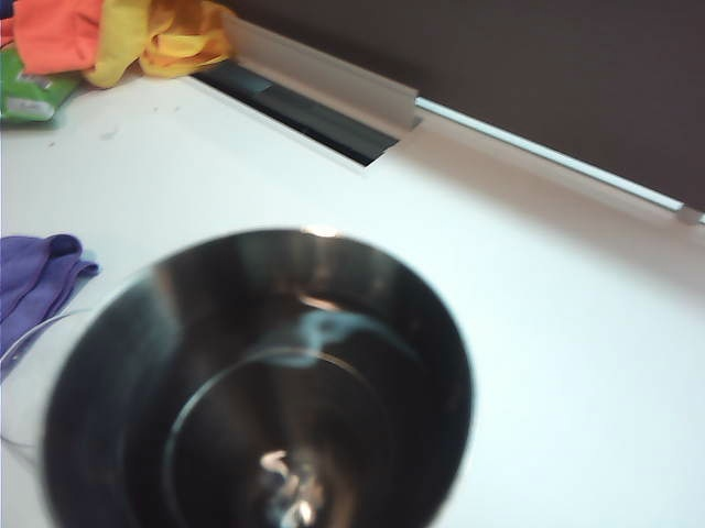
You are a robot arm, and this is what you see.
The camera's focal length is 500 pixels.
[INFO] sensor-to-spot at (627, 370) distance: 42 cm
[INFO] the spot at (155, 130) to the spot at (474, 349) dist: 51 cm
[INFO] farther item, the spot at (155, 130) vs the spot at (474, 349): the spot at (155, 130)
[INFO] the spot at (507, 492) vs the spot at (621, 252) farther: the spot at (621, 252)
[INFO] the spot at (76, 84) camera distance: 74 cm
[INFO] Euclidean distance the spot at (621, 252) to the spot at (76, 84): 76 cm
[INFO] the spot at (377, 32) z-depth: 62 cm
